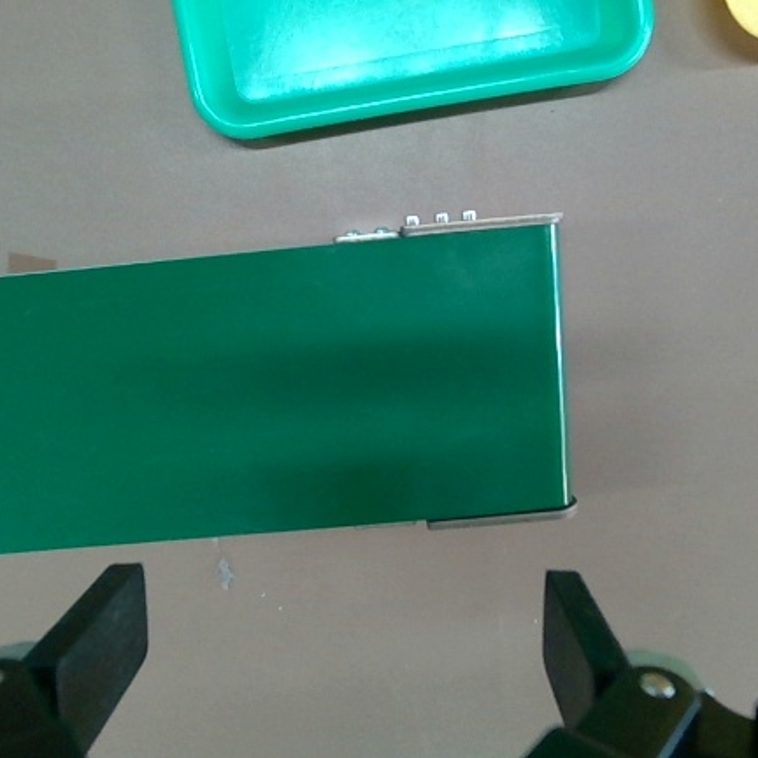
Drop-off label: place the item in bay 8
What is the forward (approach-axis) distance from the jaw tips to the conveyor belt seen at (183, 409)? Approximately 7.4 inches
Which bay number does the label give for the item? Bay 8
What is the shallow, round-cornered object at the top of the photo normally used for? Holding or carrying items
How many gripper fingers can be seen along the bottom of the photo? Two
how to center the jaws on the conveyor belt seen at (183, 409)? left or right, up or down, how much Left by 3.8 inches, up by 0.1 inches
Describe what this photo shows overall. A wide, flat green surface with metal brackets at its end extends in from the left over a plain brownish-grey surface. A shiny green tray is partly visible at the top, and a bit of something yellow shows in the top right corner. Black gripper fingers reach in from the bottom corners.
